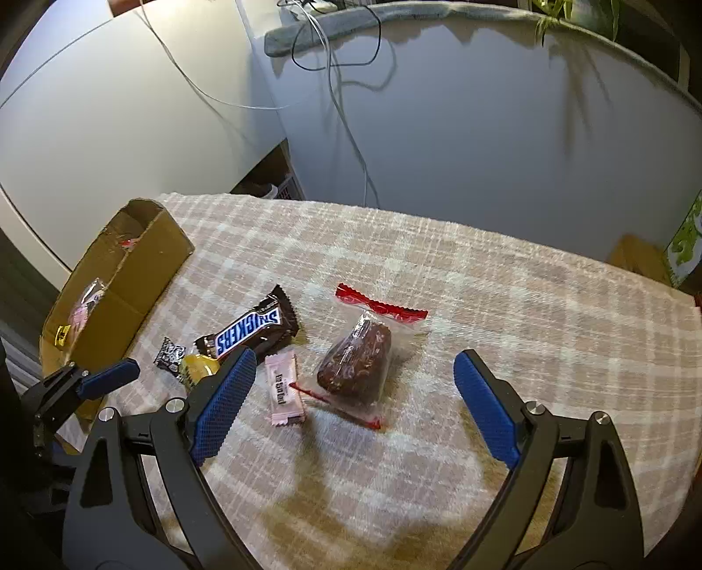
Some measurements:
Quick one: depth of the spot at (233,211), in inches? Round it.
~11 in.

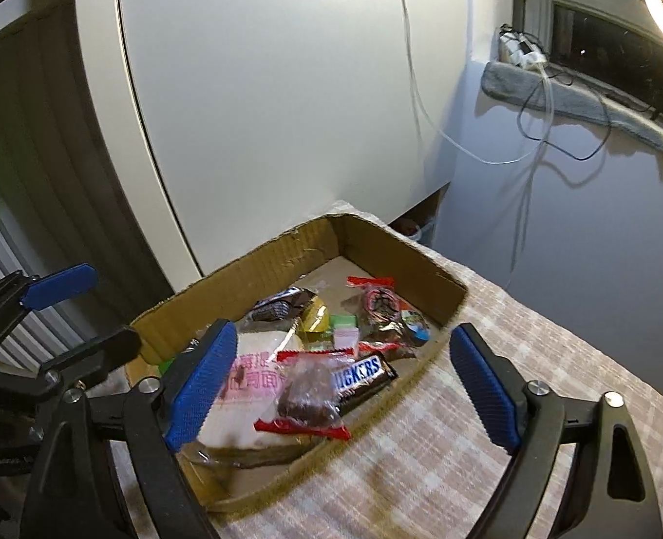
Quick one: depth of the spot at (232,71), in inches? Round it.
~9 in.

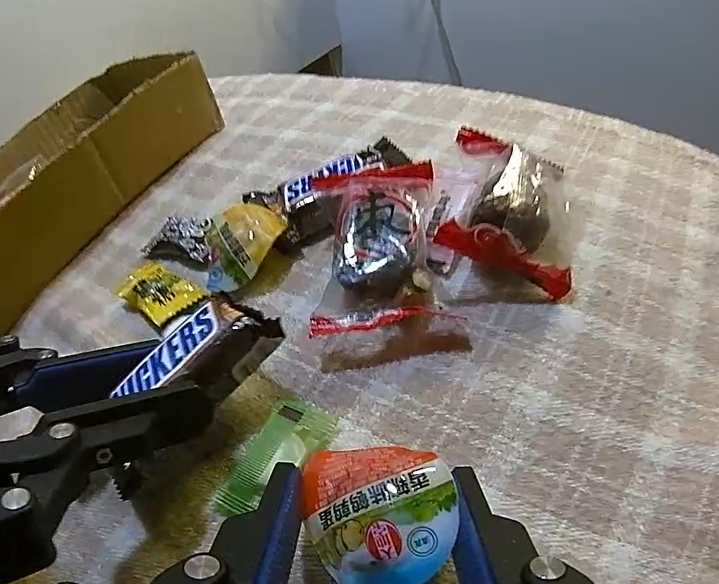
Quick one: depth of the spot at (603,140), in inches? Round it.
~9 in.

